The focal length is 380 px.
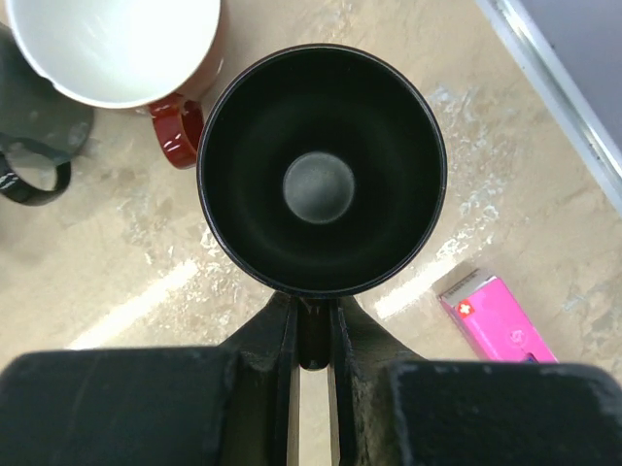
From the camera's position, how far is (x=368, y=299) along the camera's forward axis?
0.291 m

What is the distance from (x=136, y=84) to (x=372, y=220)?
184mm

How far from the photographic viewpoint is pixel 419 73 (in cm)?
27.6

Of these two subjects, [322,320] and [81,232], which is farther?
[81,232]

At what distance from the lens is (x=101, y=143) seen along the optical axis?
0.929ft

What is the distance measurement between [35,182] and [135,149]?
0.081 metres

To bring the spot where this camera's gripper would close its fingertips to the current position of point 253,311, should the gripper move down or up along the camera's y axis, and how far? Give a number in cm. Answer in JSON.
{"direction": "down", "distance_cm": 3.7}

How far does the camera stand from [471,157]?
28.0cm

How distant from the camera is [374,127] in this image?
0.130 m

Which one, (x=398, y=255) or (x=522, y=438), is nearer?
(x=522, y=438)

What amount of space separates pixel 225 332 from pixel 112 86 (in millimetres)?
184

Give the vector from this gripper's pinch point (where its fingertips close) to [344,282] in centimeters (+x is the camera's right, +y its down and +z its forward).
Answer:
(0.9, -0.5, -3.9)

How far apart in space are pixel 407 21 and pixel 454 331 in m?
0.232

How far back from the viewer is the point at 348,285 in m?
0.107

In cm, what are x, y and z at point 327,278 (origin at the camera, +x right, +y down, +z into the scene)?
(0.3, 1.2, 11.8)

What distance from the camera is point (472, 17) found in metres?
0.272

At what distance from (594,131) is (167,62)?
314 mm

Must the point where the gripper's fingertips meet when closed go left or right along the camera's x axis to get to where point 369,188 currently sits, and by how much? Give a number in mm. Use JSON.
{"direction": "right", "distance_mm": 21}

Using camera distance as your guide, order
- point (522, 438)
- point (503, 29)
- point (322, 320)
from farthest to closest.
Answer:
point (503, 29) > point (322, 320) > point (522, 438)

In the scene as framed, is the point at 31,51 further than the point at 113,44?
No

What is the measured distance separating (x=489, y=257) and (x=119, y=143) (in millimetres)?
290

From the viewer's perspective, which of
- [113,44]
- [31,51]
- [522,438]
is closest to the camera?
[522,438]

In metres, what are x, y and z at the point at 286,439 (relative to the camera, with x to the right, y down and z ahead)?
(-0.005, 0.034, 0.064)

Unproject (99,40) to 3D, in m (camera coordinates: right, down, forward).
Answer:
(-0.134, -0.122, 0.232)

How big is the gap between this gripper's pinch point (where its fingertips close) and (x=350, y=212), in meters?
0.032

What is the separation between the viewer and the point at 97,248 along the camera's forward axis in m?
0.290

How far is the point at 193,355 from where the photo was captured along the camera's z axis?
0.112 ft
